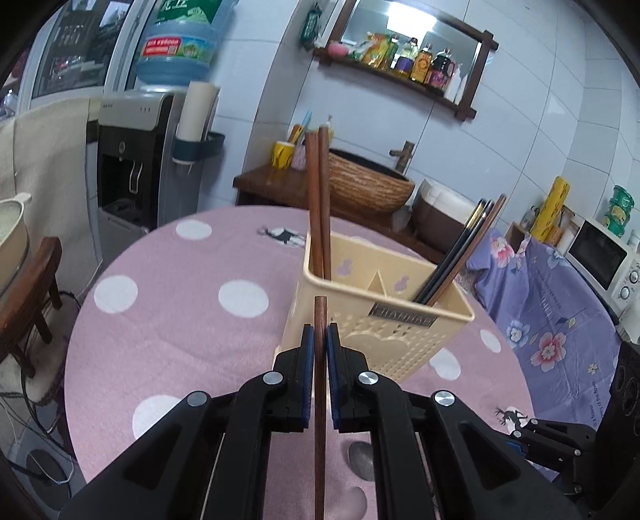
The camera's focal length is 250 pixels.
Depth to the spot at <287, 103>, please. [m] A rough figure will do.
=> 0.85
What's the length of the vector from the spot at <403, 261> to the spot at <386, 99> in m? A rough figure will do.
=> 1.03
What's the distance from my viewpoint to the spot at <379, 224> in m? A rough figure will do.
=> 0.74
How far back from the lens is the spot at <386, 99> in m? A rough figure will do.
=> 0.89
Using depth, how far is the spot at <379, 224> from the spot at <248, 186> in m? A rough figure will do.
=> 0.43
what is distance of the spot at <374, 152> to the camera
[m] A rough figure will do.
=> 1.03
